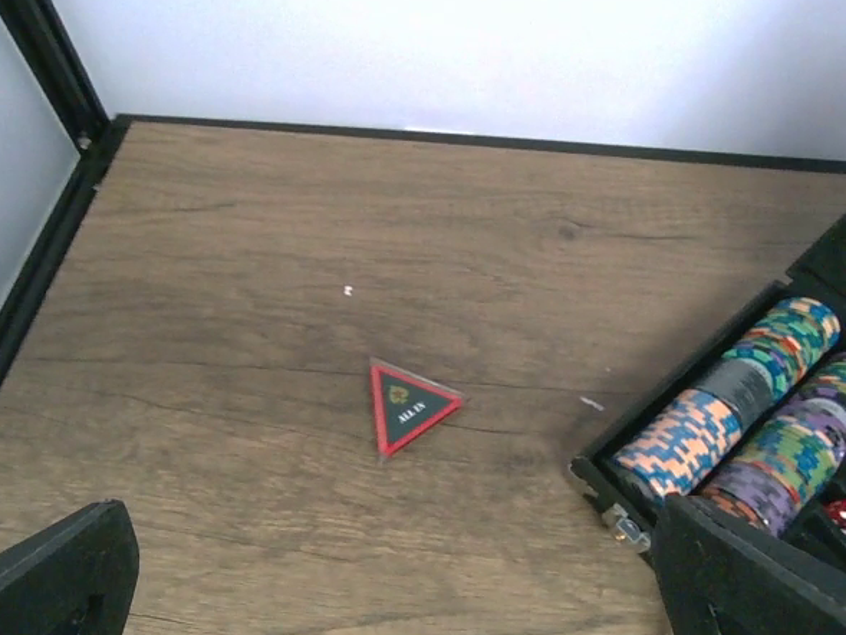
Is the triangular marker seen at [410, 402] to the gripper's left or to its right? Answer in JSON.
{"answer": "right"}

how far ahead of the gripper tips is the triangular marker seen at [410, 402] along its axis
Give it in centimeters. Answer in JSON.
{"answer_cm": 23.1}

